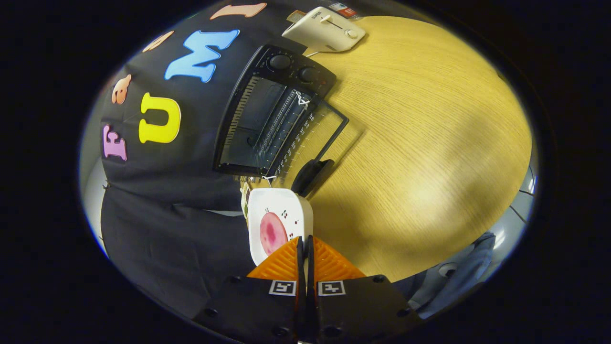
how far away is the surface at <186, 118> from the counter near <420, 143>
Tell me briefly.
~33.5 inches
How far is the counter near <420, 143> from where the picture was taken? Tell me briefly.
Its depth is about 6.0 inches.
Need depth of the surface at <186, 118> from the camera. Tell me briefly.
It's roughly 19.9 inches from the lens.
Looking at this photo, what's the depth of the surface at <403, 219>? Tell me briefly.
Approximately 6.4 inches.
Along the viewing direction, how far away is the surface at <371, 271>? Tell me briefly.
7.0 inches, roughly.
Q: distance between the surface at <429, 187> and the surface at <403, 219>? Tell me briefly.
It's about 2.3 inches.
Give the depth of the surface at <420, 200> relative to the camera. Tell me briefly.
The depth is 5.9 inches.
